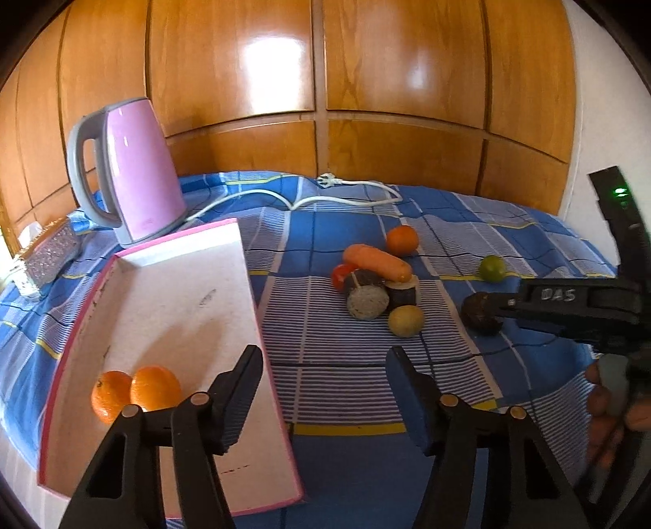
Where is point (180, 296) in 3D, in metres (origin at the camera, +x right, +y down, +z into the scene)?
(-0.142, 0.013, 0.220)

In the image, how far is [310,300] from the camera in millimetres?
223

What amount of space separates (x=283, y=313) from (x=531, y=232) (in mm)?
466

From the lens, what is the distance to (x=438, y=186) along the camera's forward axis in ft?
1.67

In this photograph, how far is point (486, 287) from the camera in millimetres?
235

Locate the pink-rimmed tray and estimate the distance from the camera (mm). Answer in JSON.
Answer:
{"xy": [171, 309], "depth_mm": 207}

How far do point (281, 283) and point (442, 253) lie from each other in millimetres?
204

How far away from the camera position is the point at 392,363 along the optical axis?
0.10 metres

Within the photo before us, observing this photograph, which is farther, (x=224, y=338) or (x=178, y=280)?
(x=178, y=280)

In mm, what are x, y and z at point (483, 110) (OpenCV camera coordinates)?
(364, -396, 378)

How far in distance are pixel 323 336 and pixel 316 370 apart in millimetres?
32

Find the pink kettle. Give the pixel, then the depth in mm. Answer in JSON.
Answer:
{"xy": [134, 171], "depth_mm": 263}

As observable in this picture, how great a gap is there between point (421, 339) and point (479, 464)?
0.359 feet

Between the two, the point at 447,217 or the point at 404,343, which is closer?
the point at 404,343

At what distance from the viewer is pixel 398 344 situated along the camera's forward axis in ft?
0.59

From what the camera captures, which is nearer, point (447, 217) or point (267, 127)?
point (447, 217)

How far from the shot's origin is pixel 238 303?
212mm

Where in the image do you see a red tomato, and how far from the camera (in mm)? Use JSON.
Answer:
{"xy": [341, 274], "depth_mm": 223}

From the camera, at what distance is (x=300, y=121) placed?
16.76 inches

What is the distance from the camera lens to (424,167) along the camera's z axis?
0.48 m
